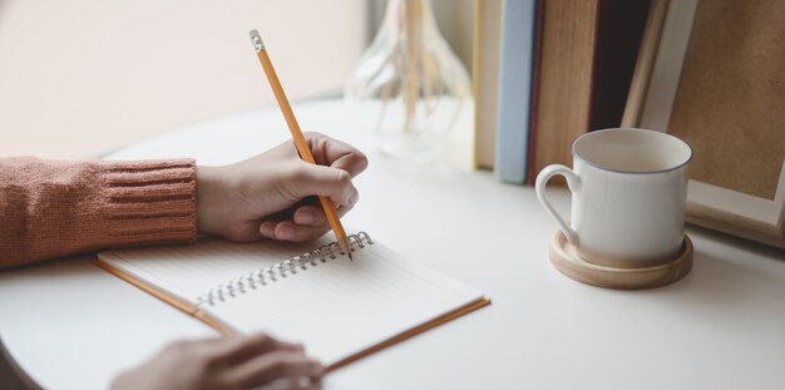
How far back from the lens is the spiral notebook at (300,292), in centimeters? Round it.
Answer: 89 cm
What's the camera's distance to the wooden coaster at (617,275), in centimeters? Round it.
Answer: 91 cm
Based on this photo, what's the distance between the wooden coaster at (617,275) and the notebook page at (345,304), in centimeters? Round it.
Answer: 19 cm
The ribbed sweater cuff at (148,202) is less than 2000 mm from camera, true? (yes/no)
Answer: Yes
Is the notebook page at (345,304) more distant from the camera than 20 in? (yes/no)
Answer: Yes
